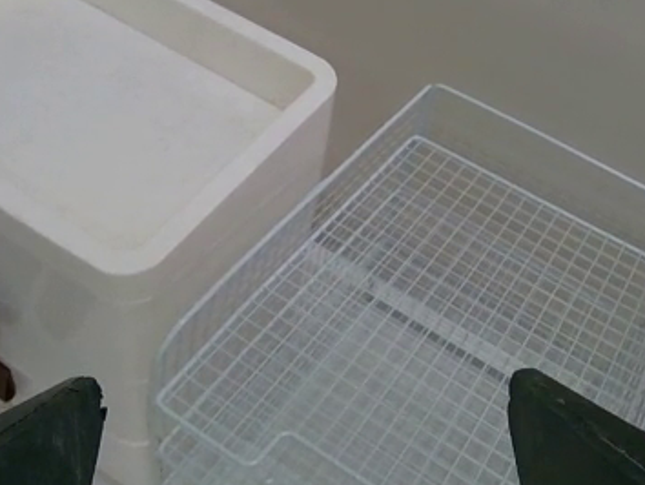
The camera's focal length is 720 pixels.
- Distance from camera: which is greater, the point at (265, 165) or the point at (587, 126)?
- the point at (587, 126)
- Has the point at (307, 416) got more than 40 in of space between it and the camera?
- no
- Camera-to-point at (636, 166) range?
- roughly 20.4 in
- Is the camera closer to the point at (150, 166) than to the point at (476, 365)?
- yes
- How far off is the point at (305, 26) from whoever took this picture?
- roughly 24.2 in
